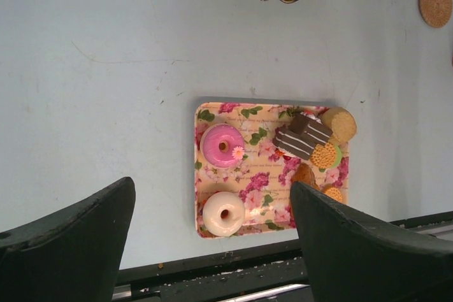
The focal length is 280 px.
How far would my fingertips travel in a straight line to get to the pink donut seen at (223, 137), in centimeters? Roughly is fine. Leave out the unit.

26

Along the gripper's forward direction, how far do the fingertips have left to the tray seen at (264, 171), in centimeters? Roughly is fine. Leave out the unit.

19

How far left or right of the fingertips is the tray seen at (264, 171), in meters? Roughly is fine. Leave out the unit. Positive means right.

+0.09

